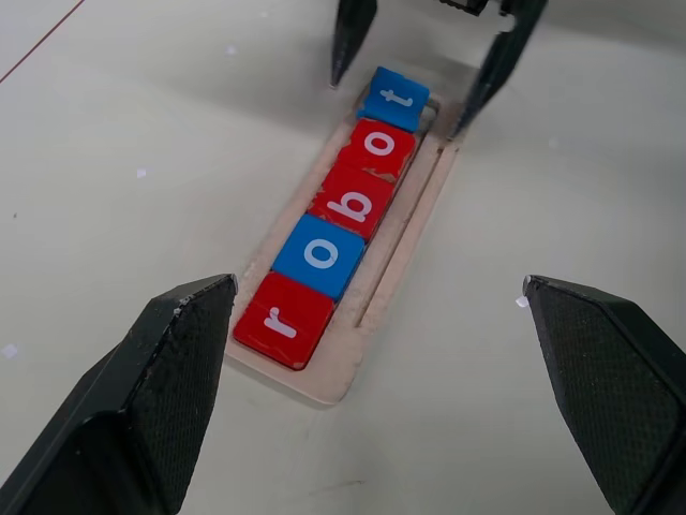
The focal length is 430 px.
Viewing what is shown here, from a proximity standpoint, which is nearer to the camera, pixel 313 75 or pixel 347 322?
pixel 347 322

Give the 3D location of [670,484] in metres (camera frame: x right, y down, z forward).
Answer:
(0.048, 0.033, 0.061)

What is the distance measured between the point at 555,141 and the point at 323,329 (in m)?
0.161

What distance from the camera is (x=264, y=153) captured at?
0.691 feet

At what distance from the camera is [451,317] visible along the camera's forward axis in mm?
180

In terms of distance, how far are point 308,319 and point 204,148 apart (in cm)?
10.5

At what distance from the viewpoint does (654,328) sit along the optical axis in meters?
0.069

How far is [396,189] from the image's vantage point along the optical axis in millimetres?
199

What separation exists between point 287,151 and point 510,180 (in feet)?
0.369

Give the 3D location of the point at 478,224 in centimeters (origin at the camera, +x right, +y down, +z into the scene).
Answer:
(6.4, -1.7, 20.0)

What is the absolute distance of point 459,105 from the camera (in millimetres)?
227

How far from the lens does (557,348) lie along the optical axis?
8.8 centimetres

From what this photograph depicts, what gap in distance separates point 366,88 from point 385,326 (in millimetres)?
131

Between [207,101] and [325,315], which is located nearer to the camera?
[325,315]

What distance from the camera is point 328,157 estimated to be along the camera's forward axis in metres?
0.207

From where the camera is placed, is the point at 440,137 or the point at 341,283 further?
the point at 440,137

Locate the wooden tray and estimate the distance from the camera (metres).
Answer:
(406, 237), 0.190 metres

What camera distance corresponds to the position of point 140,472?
6.1 cm
